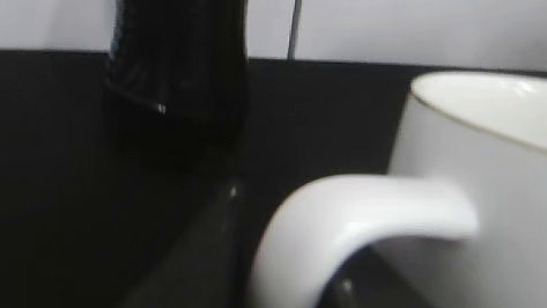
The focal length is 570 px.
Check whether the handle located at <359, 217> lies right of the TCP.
Yes
